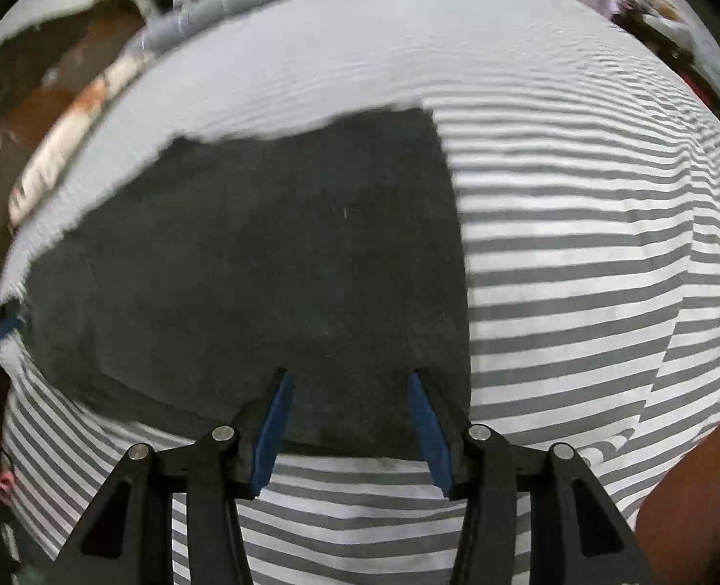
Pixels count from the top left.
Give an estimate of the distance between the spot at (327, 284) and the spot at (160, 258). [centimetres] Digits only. 14.5
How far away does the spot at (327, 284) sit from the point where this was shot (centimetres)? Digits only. 15.6
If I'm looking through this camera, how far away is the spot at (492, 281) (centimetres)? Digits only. 14.1
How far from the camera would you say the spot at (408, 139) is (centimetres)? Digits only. 18.1
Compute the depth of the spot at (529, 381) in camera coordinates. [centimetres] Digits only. 12.0
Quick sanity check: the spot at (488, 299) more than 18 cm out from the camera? No
